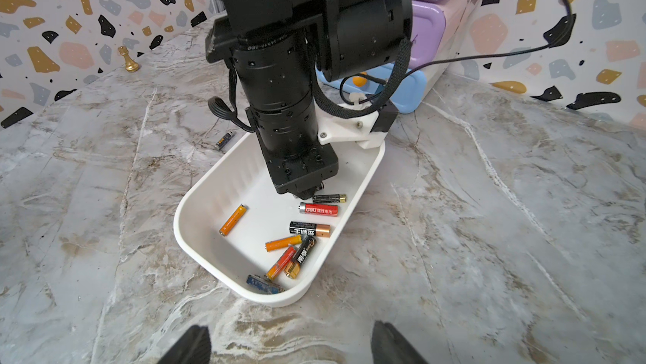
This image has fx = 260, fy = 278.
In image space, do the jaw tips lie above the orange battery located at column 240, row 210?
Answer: No.
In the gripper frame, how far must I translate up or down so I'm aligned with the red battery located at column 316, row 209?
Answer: Down by 73 millimetres.
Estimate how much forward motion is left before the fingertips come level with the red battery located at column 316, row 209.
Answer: ~214 millimetres.
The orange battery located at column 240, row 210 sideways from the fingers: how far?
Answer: Left by 69 millimetres.
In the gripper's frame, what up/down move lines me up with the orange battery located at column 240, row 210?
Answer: Down by 80 millimetres.
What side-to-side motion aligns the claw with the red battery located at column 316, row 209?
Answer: Right by 27 millimetres.
